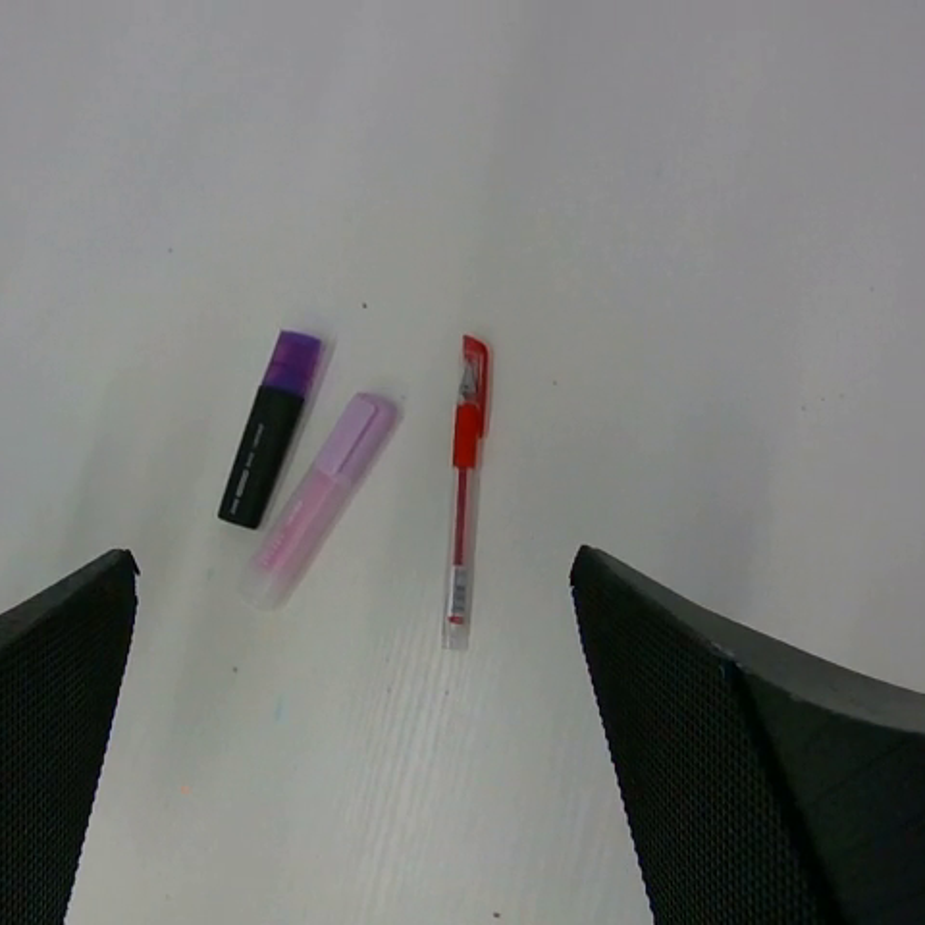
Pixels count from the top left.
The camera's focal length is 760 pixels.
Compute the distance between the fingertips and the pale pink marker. 8.6 inches.
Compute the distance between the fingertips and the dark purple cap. 10.1 inches.
